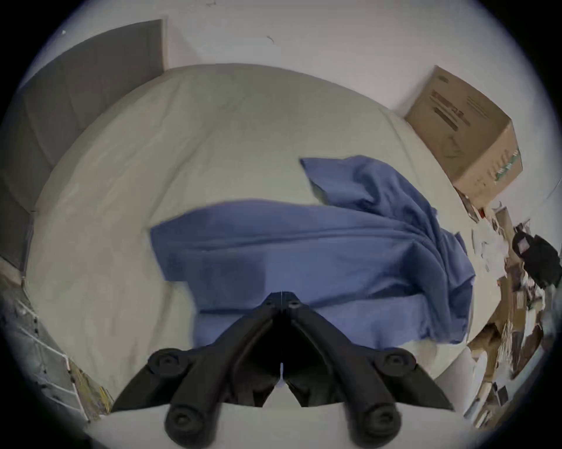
Say which is nearer to the lens: pixel x=386, y=100 or pixel x=268, y=268. -> Pixel x=268, y=268
Can you tell if pixel x=302, y=281 is more than 9cm away from the camera? -> Yes
How much is the distance from pixel x=302, y=281 to pixel x=190, y=188? Report lengths in centimeters. -> About 16.4cm
Please tell me the depth of pixel x=136, y=262 as seen from the camera. Report lengths in centimeters. -> About 12.8cm
Which object has the greater depth, pixel x=190, y=188 or pixel x=406, y=221? -> Pixel x=406, y=221
